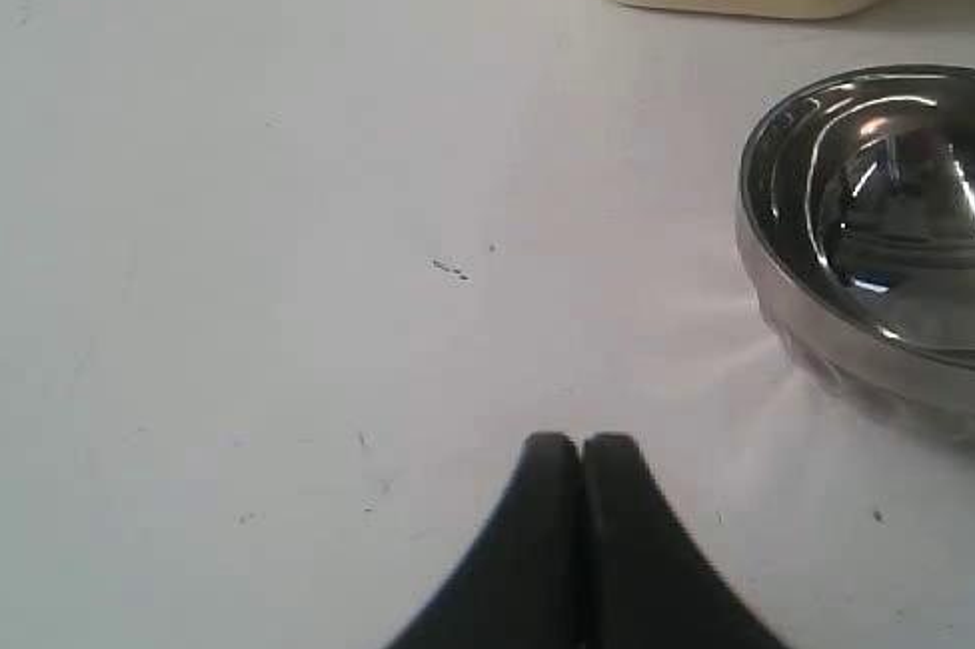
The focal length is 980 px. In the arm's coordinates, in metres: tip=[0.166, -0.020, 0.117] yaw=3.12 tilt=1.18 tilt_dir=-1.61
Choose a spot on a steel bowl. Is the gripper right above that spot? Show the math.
Steel bowl: at (972, 248)
Going straight down, the gripper lands: below the picture
Gap right in the picture: about 0.114 m
Gap up in the picture: about 0.133 m
Picture right, in the arm's axes = (cos(yaw), sin(yaw)) = (cos(3.12), sin(3.12)) = (-1.000, 0.022)
Picture up, in the arm's axes = (-sin(yaw), cos(yaw)) = (-0.022, -1.000)
Move = gap right * picture right + gap up * picture up = 0.114 * (-1.000, 0.022) + 0.133 * (-0.022, -1.000) = (-0.117, -0.130) m
New position = tip + move = (0.166, -0.020) + (-0.117, -0.130) = (0.049, -0.150) m
Length of the move = sqrt((-0.117)^2 + (-0.130)^2) = 0.175 m
Lined up (within 0.02 m)? 0.175 >= 0.02, so no
